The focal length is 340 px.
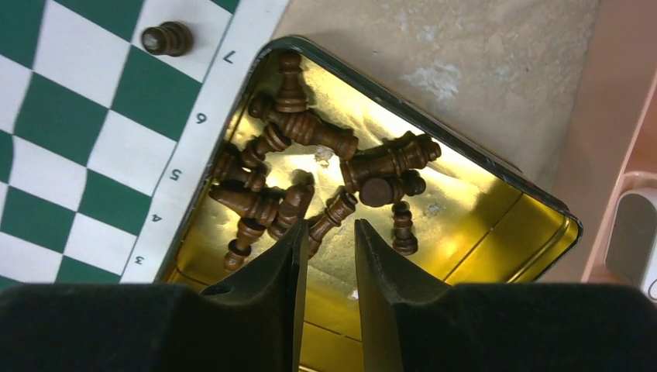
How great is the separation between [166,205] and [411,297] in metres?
0.178

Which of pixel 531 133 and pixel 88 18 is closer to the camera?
pixel 88 18

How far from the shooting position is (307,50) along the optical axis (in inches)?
4.81

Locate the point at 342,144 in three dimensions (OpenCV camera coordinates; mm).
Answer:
(4, -24, 173)

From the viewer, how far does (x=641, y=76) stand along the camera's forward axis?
0.481 feet

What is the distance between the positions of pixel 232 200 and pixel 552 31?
18.9 centimetres

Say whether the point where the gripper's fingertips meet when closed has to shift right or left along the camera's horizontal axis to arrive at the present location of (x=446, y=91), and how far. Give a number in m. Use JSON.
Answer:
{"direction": "right", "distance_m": 0.062}

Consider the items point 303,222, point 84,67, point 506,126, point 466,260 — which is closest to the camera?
point 303,222

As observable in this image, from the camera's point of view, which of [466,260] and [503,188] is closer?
[503,188]

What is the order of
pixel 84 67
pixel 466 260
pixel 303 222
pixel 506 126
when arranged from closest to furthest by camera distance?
pixel 303 222 → pixel 84 67 → pixel 506 126 → pixel 466 260

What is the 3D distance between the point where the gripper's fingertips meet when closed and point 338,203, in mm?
45

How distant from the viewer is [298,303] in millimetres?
104

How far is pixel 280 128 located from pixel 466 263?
153 millimetres

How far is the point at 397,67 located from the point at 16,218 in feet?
0.792

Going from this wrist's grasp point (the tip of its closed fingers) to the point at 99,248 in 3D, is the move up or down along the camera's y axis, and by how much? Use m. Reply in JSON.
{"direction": "down", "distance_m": 0.021}

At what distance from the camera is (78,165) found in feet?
0.617

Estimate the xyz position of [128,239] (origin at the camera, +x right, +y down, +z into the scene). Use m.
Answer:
(-0.131, 0.031, 0.212)

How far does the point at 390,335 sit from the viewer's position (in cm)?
5.9

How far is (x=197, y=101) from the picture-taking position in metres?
0.176

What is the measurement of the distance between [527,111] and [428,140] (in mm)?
61

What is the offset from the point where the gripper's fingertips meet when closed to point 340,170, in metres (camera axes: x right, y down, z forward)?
(0.005, -0.027, 0.034)

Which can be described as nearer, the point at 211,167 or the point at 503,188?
the point at 211,167

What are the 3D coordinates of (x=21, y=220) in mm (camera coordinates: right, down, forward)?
(-191, 18, 203)

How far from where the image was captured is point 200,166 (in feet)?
0.629

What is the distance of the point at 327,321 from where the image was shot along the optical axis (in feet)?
0.821

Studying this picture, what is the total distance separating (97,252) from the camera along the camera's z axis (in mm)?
216

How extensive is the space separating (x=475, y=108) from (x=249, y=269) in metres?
0.155
